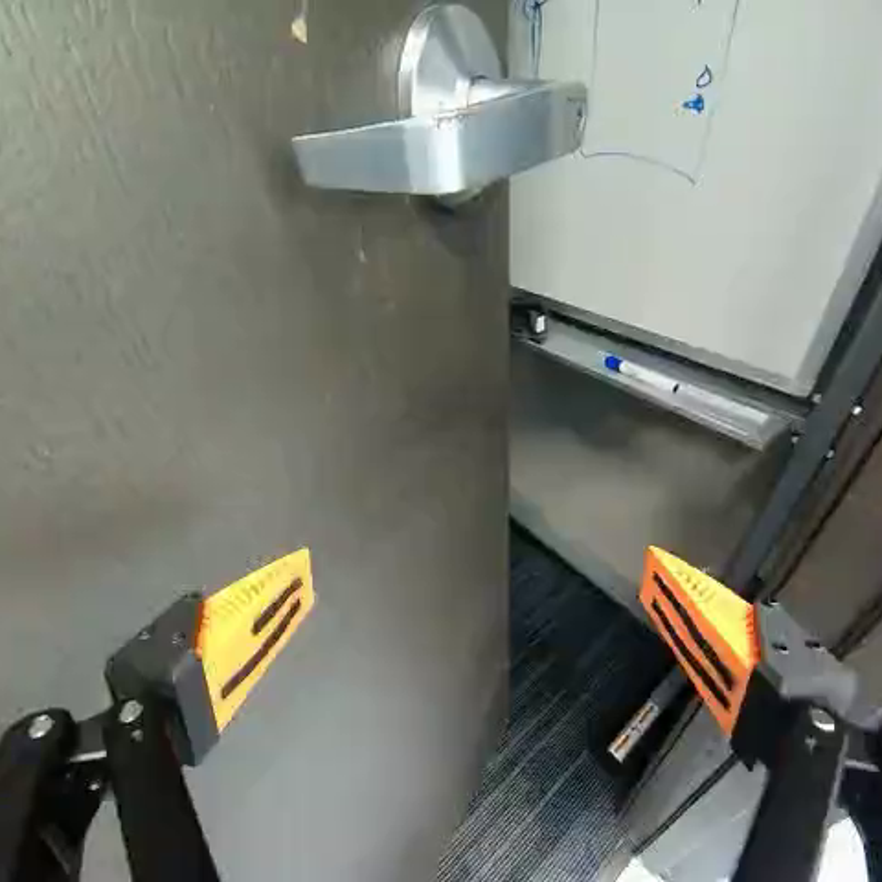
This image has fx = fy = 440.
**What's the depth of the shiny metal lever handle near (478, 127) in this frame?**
15.2 cm

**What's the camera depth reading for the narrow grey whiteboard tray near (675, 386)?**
61.5 cm

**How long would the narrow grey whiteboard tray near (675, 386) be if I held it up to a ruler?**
39.2 cm

